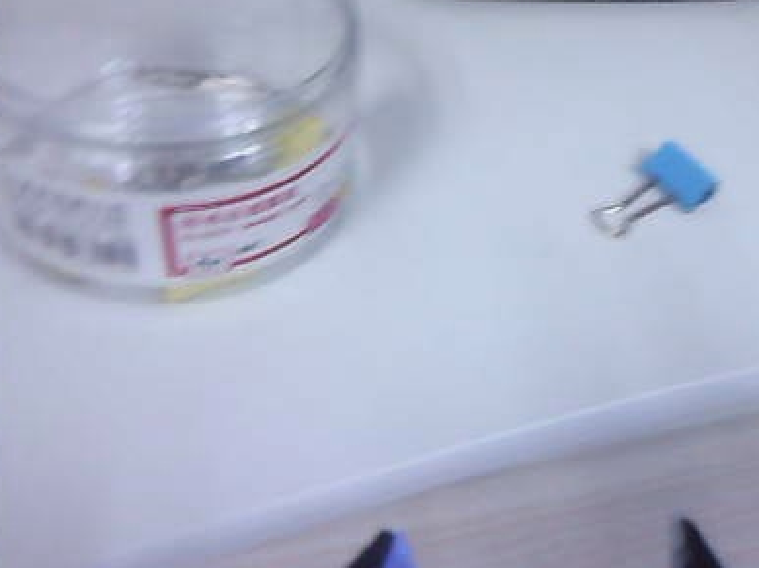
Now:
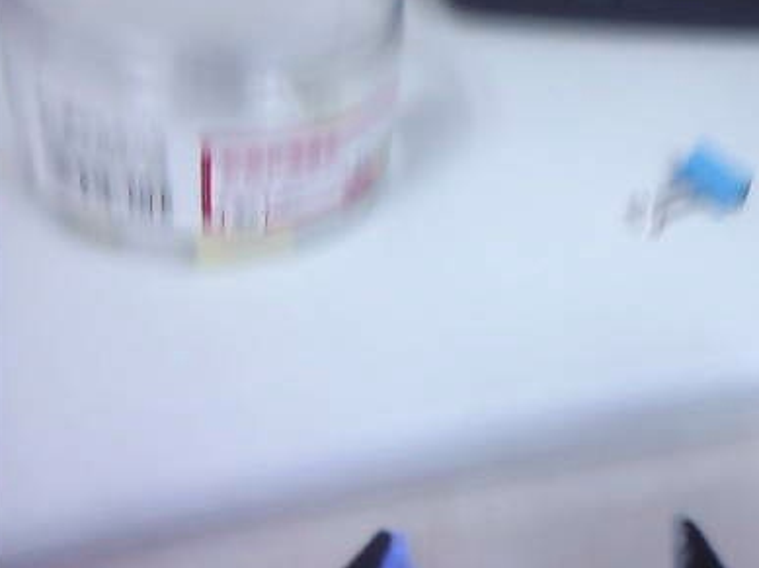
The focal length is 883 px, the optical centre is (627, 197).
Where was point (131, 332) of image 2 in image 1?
[102, 383]
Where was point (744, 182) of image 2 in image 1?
[711, 186]
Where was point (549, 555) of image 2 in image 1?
[519, 554]
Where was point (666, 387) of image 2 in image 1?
[628, 410]
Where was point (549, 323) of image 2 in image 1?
[515, 346]
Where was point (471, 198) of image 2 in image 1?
[438, 208]
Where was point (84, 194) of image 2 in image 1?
[44, 243]
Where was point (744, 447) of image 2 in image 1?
[708, 435]
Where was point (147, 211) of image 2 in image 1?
[108, 259]
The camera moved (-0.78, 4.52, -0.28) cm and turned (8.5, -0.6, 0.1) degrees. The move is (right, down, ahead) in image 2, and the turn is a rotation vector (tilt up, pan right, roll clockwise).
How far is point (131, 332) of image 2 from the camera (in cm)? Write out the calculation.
In image 1: (102, 383)
Lens distortion: small
Corrected for the turn = (102, 383) rotated by (-8.5, 0.6, -0.1) degrees = (92, 525)
Shift in y = 525 - 332 = 193 px
Pixels from centre = 525 - 197 = 328 px
Depth = (focal length × move down - pixels from centre × move ahead) / shift = (883 × 4.52 - 328 × (-0.28)) / 193 = (3991.16 - (-91.84)) / 193 = 4083 / 193 = 21.2 cm
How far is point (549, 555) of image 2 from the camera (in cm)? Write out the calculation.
In image 1: (519, 554)
Lens distortion: small
Corrected for the turn = (519, 554) rotated by (-8.5, 0.6, -0.1) degrees = (521, 717)
Shift in y = 717 - 555 = 162 px
Pixels from centre = 717 - 197 = 520 px
Depth = (focal length × move down - pixels from centre × move ahead) / shift = (883 × 4.52 - 520 × (-0.28)) / 162 = (3991.16 - (-145.6)) / 162 = 4136.76 / 162 = 25.5 cm
